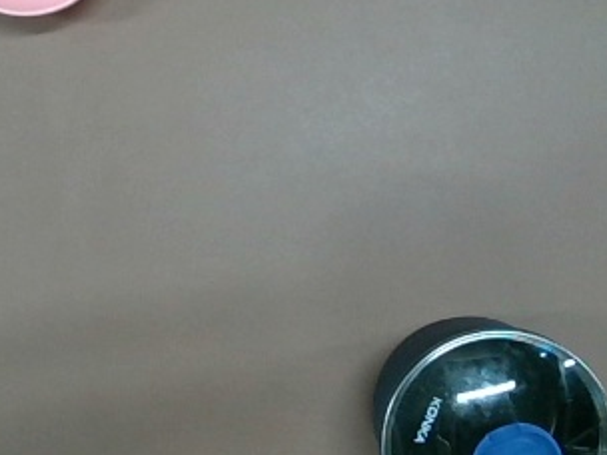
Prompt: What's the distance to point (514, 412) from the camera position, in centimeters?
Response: Approx. 56.5 centimeters.

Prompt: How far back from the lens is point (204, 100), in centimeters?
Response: Approx. 63.9 centimeters.

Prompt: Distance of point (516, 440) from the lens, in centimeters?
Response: Approx. 55.7 centimeters.

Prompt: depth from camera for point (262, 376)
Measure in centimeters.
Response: Approx. 65.2 centimeters.

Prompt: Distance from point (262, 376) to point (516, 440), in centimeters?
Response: Approx. 21.0 centimeters.

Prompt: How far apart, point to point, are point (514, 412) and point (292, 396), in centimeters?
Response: Approx. 18.4 centimeters.

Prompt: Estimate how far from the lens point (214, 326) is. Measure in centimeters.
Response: Approx. 64.8 centimeters.

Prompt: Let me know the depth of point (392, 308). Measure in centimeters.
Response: Approx. 65.4 centimeters.

